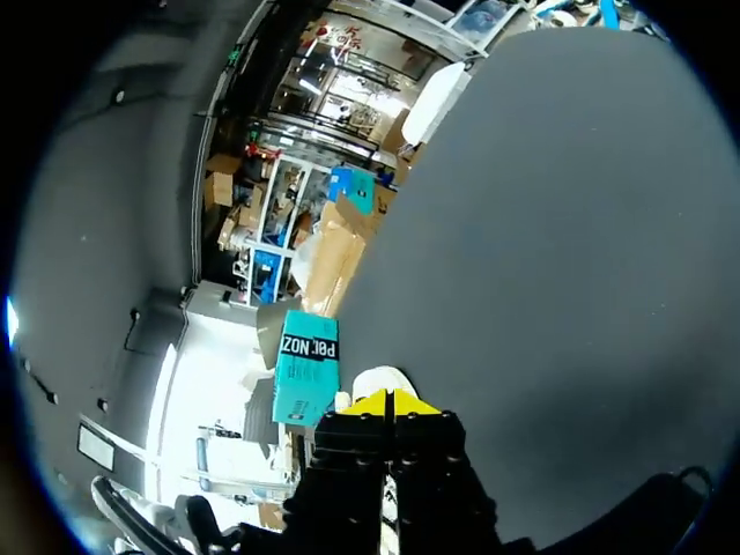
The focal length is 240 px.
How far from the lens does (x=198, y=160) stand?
6.106 feet

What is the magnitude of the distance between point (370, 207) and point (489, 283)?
4.279 feet

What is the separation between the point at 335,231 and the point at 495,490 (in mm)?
898

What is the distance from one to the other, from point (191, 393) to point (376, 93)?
16.639 feet

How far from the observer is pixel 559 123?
0.472ft

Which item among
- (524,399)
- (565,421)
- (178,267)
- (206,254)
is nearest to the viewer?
(565,421)

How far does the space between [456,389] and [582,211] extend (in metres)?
0.19

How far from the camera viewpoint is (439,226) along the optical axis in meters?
0.31

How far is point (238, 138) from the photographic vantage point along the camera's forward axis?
217.9 cm

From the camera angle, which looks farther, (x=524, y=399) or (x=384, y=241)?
(x=384, y=241)

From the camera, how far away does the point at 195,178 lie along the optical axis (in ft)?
6.63

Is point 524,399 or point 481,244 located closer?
point 524,399

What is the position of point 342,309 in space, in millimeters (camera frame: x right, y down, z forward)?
(-121, 40, 674)

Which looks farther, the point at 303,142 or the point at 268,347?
the point at 268,347

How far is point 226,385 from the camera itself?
288.7 cm

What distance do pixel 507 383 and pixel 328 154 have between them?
2836 mm

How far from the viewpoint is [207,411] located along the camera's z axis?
2457 millimetres

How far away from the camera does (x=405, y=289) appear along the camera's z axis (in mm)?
358

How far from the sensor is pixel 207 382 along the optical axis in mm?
2742

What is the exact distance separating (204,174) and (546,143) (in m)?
3.32

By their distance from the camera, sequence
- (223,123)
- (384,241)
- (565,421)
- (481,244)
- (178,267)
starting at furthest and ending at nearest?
(178,267) > (223,123) > (384,241) > (481,244) > (565,421)

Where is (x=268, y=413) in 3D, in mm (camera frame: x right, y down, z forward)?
(-1572, 1589, 2711)

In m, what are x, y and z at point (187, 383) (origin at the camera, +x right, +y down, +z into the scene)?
(-2.933, 1.307, 2.524)
